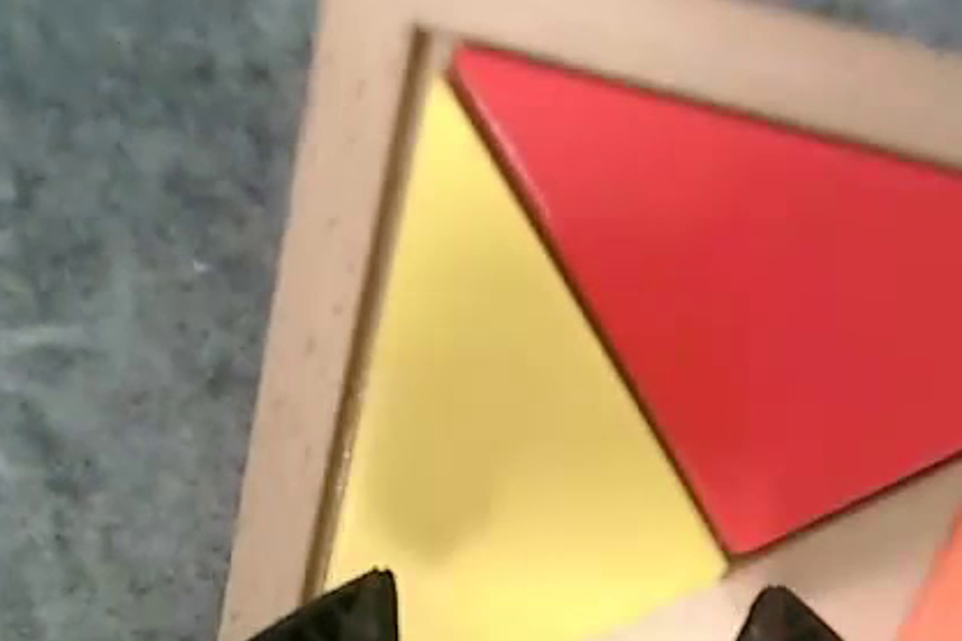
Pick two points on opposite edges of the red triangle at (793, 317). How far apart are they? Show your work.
True size ≈ 4.9 cm
Edge pixels: (732, 549), (839, 144)
Apparent size = √((839 - 732)² + (549 - 144)²) = 419 px
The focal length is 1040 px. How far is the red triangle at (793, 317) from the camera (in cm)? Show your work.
Distance from the camera = focal length · true size / apparent size = 1040 · 4.9 / 419 = 12.2 cm
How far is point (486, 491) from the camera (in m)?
0.13
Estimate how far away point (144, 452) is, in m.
0.14
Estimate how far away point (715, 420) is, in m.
0.12
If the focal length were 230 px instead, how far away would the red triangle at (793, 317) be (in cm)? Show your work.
Distance from the camera = focal length · true size / apparent size = 230 · 4.9 / 419 = 2.7 cm
